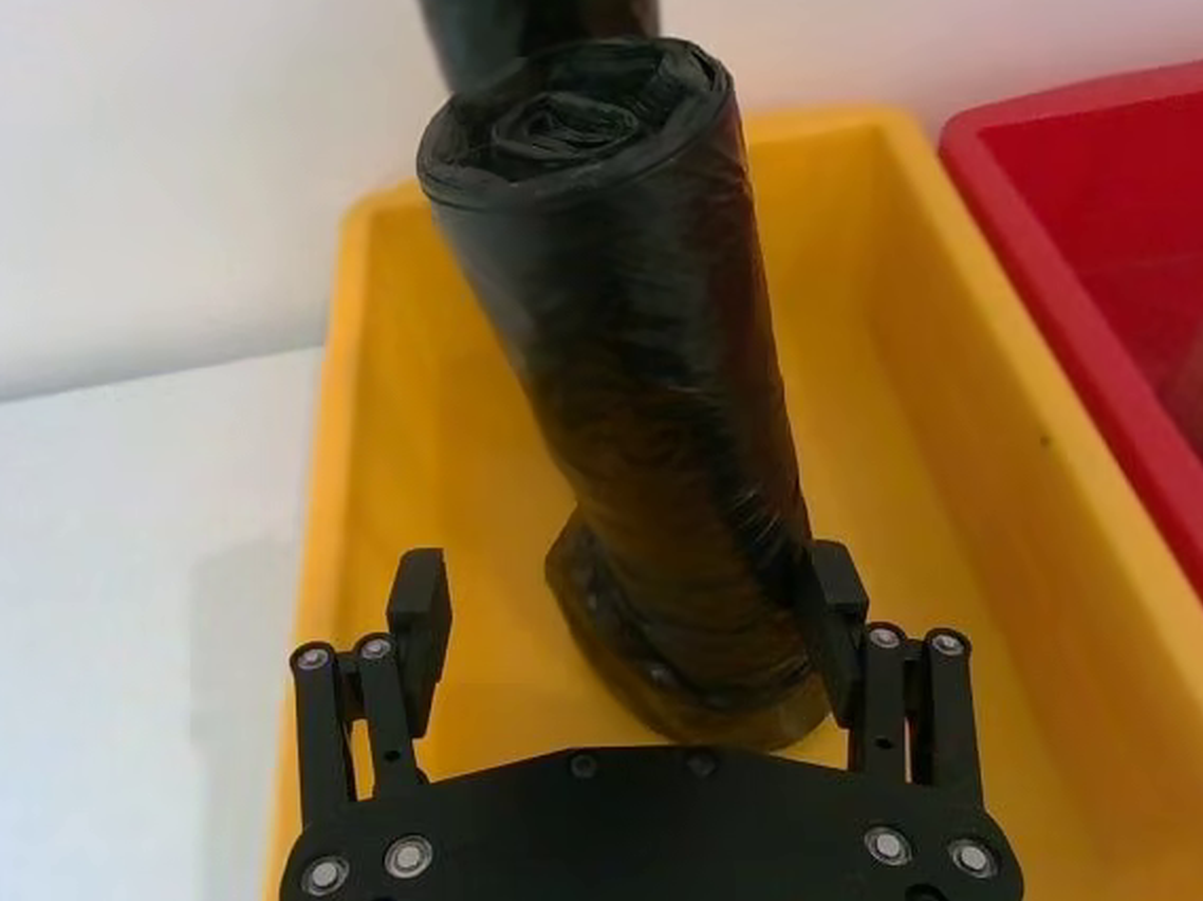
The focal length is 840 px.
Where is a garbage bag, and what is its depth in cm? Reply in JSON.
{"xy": [495, 9], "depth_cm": 15.0}
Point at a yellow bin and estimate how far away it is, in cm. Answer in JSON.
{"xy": [965, 474], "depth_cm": 23.2}
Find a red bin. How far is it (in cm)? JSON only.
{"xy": [1119, 189], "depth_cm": 27.3}
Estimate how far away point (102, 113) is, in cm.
24.8
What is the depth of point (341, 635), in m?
0.180
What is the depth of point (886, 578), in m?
0.241
